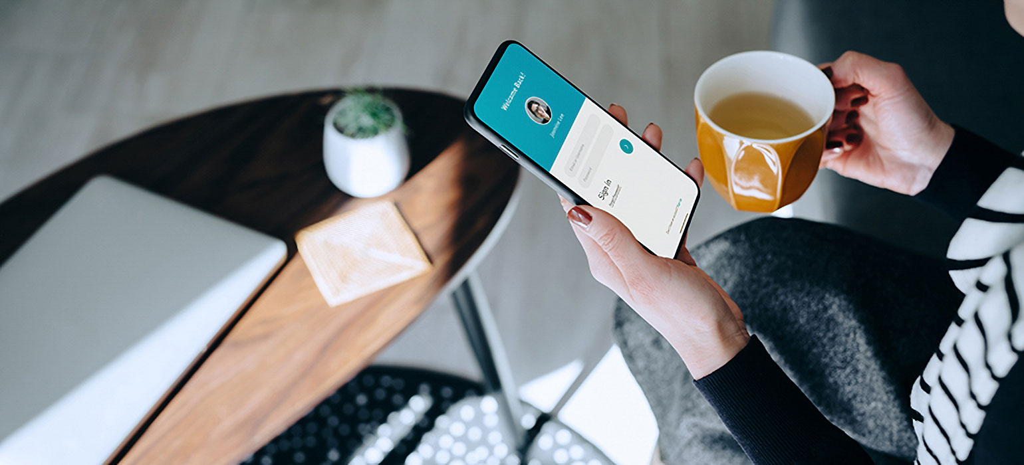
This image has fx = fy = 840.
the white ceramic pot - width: 7.8 centimeters.
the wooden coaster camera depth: 65.8 centimeters.
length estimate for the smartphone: 15.8 centimeters.
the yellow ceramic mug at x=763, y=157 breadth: 7.6 centimeters.
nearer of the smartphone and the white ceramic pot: The smartphone.
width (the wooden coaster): 9.0 centimeters.
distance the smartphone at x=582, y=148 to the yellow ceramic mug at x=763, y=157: 11.0 centimeters.
